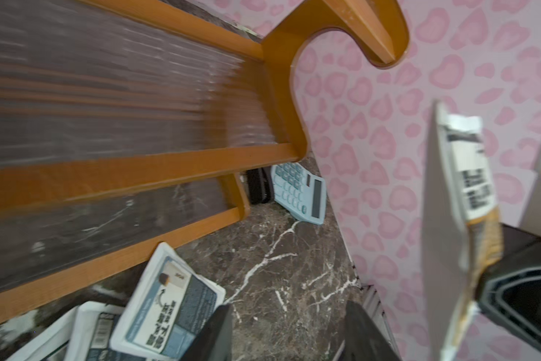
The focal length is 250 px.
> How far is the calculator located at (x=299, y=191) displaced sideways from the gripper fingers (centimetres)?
1.9 cm right
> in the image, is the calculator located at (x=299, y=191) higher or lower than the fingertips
higher
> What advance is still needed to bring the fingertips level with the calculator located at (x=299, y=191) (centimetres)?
approx. 39.0 cm
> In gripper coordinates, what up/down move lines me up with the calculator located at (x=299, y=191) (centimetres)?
17.3 cm down
